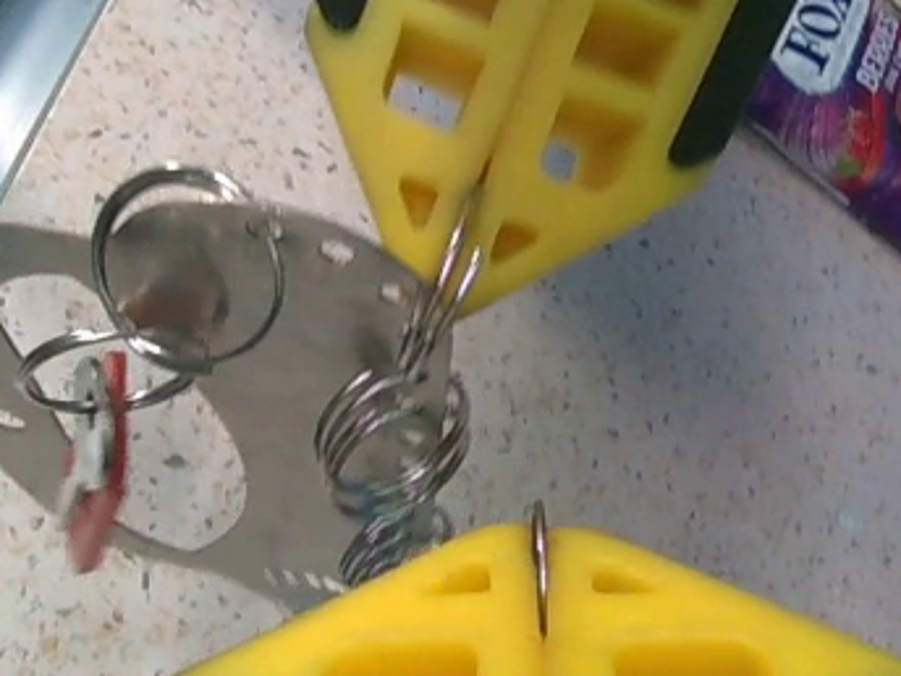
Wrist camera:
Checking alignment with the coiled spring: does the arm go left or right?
left
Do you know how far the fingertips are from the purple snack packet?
about 14 inches
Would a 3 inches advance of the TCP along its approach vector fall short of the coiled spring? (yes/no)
no
